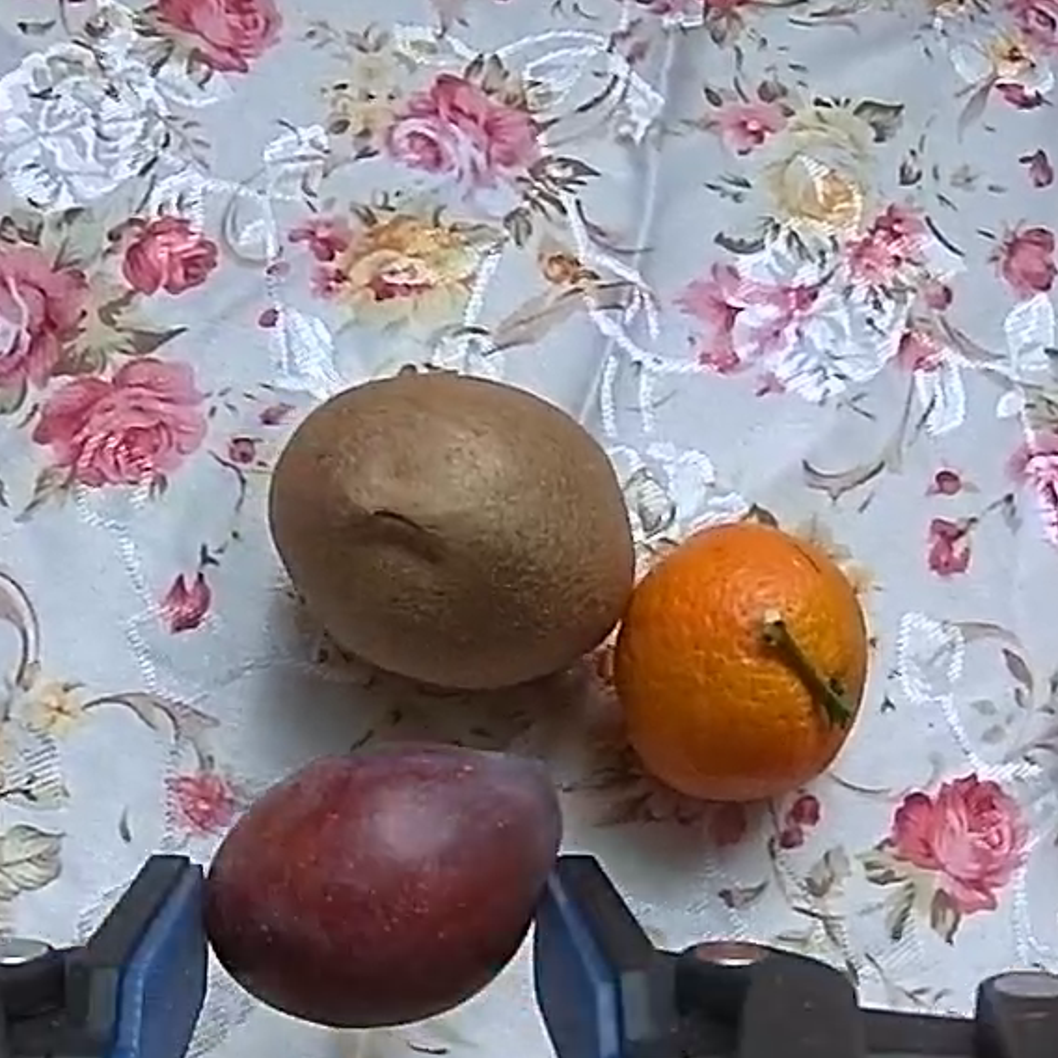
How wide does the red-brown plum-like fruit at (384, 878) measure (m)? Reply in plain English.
It's about 0.032 meters across.

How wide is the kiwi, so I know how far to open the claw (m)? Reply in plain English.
Something like 0.050 meters.

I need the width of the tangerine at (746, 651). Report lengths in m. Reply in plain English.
It's about 0.037 meters across.

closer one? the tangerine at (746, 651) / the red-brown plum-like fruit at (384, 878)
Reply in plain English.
The red-brown plum-like fruit is closest.

